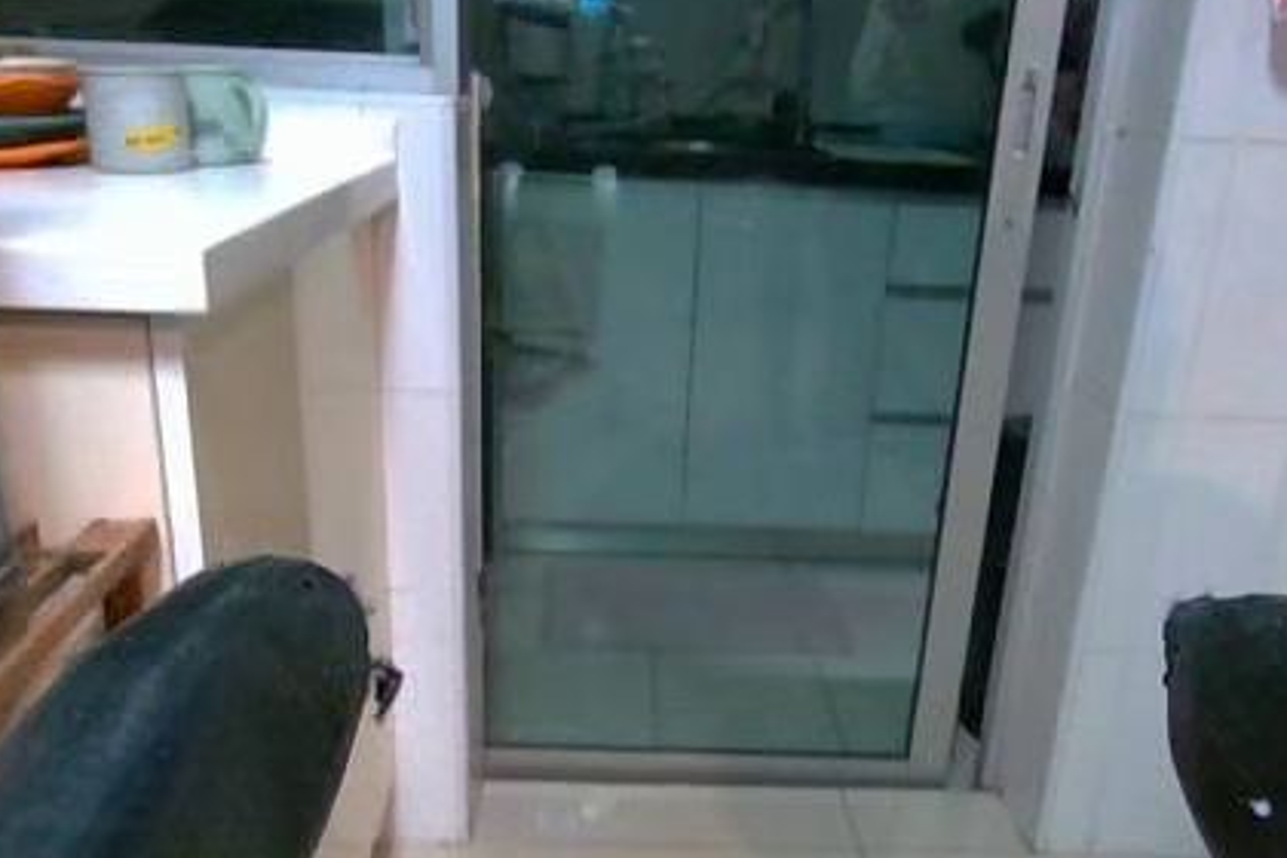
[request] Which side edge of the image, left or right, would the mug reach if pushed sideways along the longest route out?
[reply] right
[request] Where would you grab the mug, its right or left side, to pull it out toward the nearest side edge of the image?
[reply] left
